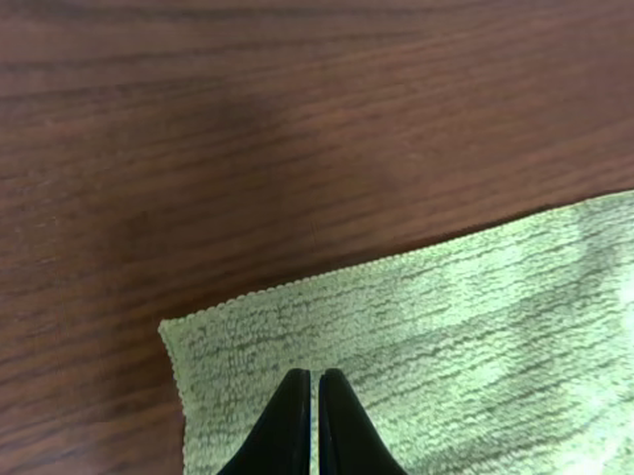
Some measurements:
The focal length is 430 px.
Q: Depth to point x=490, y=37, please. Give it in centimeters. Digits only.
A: 19.2
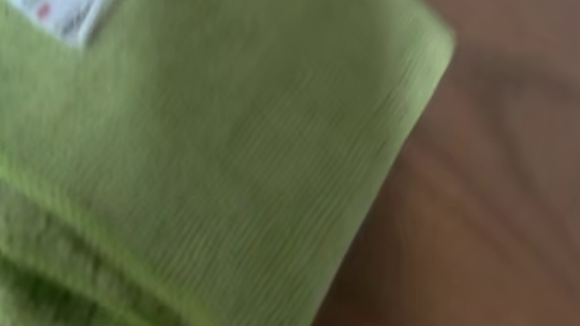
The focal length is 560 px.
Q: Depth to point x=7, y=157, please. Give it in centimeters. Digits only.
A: 13.7
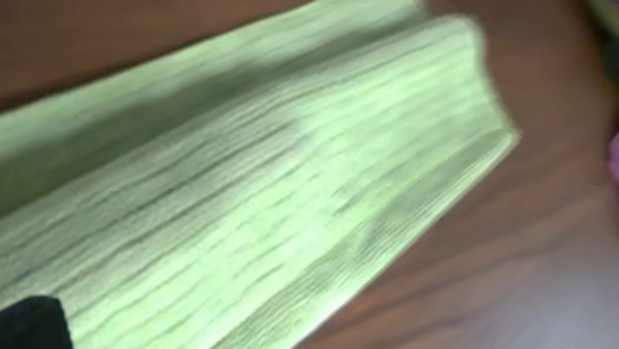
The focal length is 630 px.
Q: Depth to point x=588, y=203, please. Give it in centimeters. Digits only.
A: 45.6
